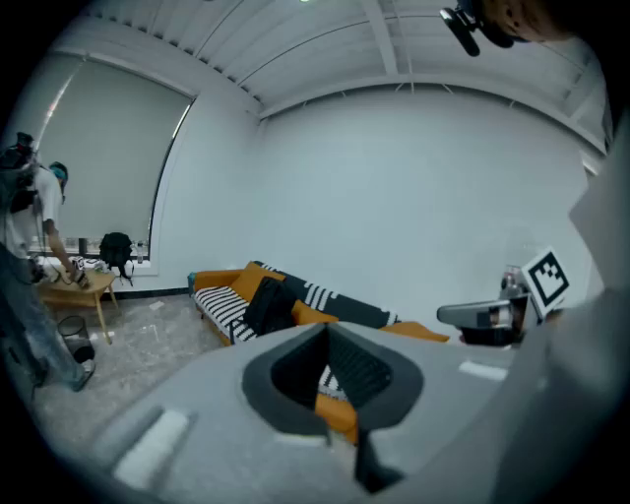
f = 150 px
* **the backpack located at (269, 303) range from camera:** 83cm
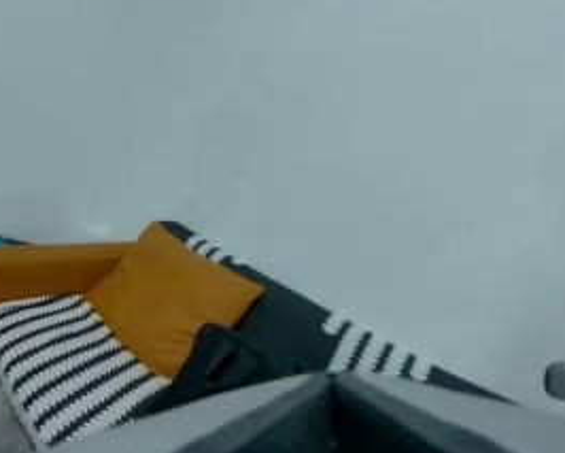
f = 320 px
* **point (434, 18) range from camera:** 79cm
